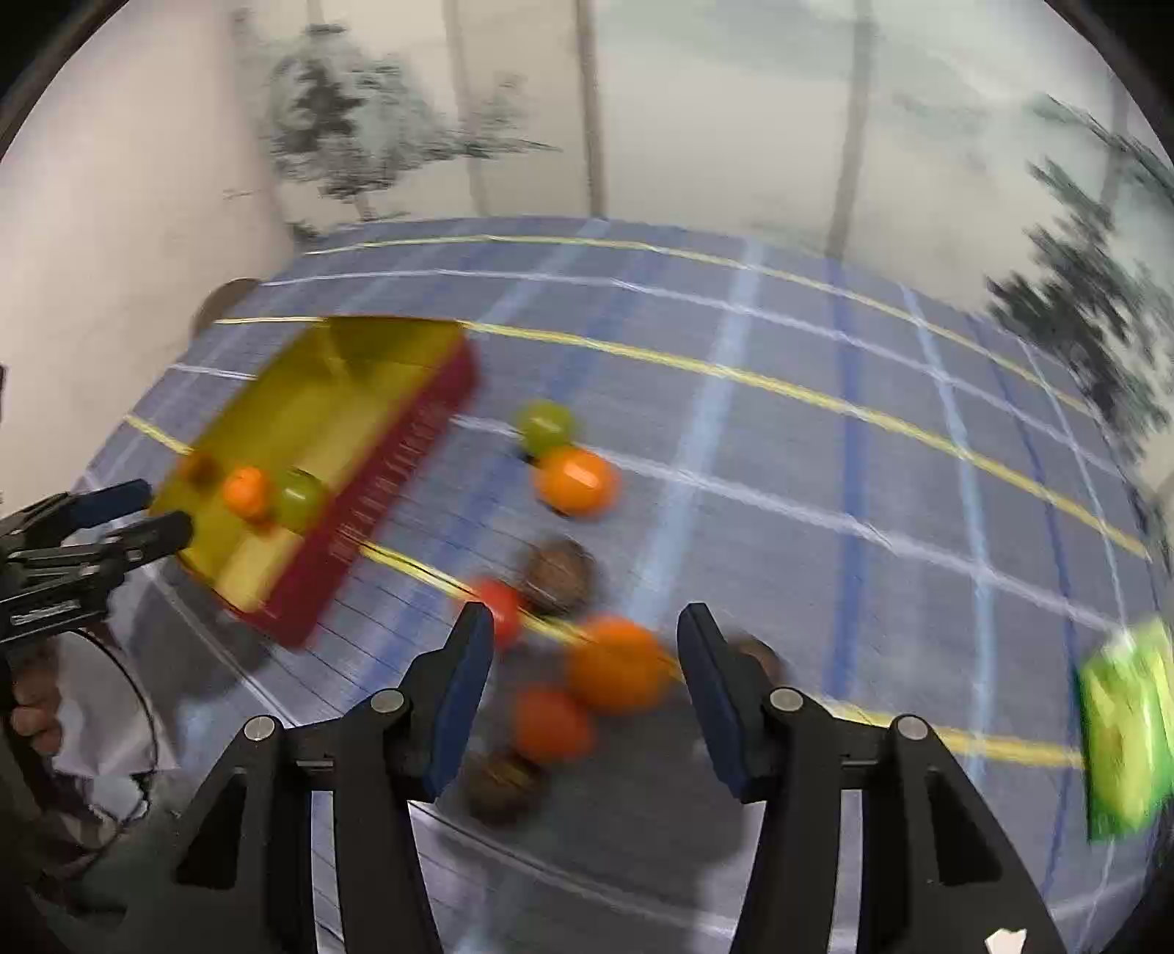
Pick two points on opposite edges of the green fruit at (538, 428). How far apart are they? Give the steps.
Actual span ≈ 3.3 cm
Edge pixels: (519, 438), (571, 412)
Apparent span = √((571 − 519)² + (438 − 412)²) = 58 px
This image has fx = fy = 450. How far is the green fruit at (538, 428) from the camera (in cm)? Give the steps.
Distance = focal length × actual span ÷ apparent span = 450 × 3.3 ÷ 58 = 25.6 cm
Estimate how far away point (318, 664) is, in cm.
19.8
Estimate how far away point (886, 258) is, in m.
0.616
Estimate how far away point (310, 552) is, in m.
0.196
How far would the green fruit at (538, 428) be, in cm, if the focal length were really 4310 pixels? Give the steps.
Distance = focal length × actual span ÷ apparent span = 4310 × 3.3 ÷ 58 = 245.2 cm
